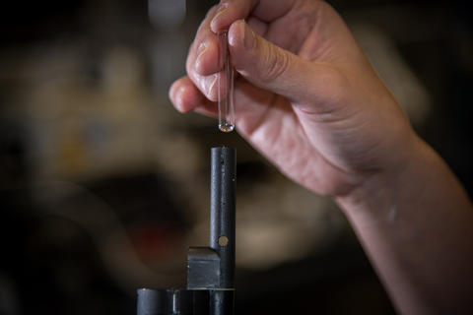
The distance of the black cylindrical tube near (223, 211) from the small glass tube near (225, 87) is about 84 millimeters.
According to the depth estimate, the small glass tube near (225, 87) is 408 millimeters from the camera.
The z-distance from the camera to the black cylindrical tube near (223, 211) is 365 millimeters.
